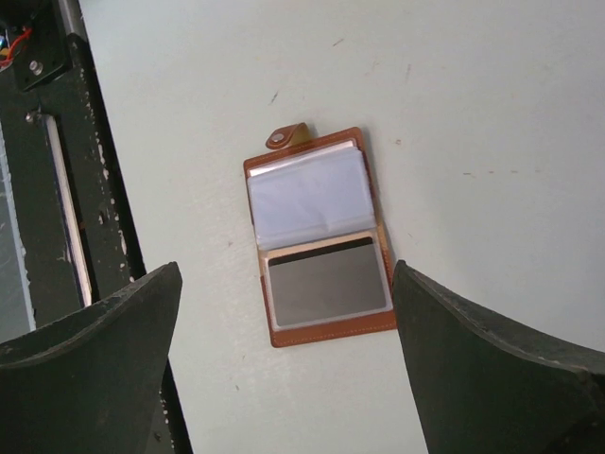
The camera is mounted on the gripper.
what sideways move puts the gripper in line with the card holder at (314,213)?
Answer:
Right: 2.2 centimeters.
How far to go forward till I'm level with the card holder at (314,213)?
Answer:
13.0 centimeters.
